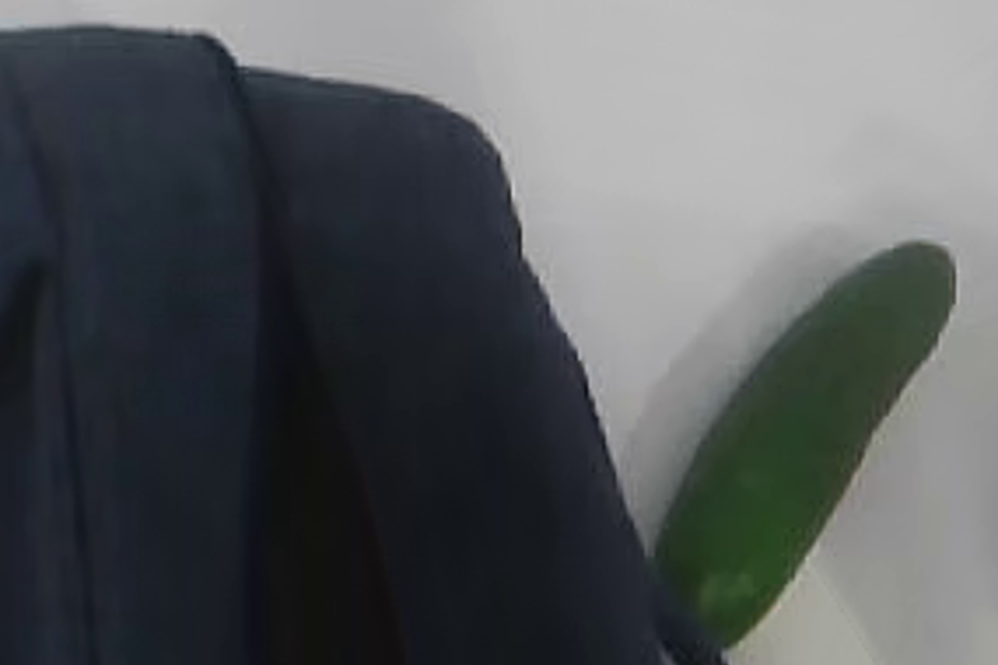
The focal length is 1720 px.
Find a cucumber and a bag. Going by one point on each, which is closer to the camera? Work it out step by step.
Cucumber: pixel (786, 446), depth ~ 48.3 cm
Bag: pixel (225, 614), depth ~ 24.4 cm
Depths: 24.4 < 48.3
Closer: bag
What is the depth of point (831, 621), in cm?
50.3
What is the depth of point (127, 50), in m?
0.284
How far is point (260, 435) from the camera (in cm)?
26.0
